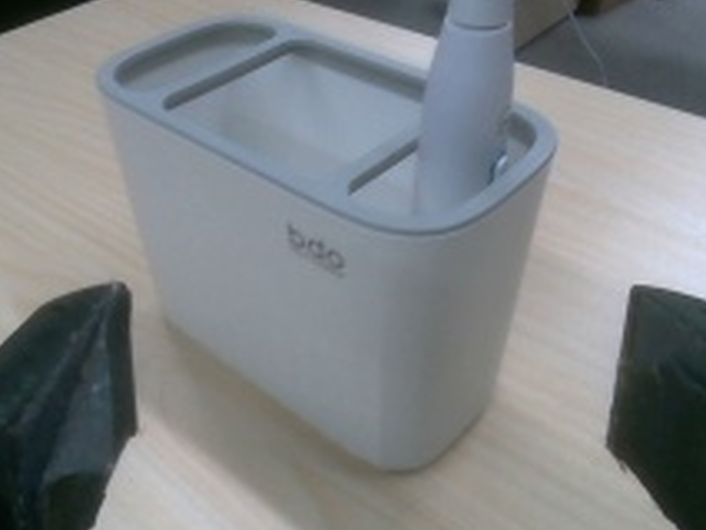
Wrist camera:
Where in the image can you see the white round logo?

I can't spot any white round logo.

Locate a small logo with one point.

(x=316, y=246)

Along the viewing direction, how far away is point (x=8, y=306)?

12.5 inches

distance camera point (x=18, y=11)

38.7 inches

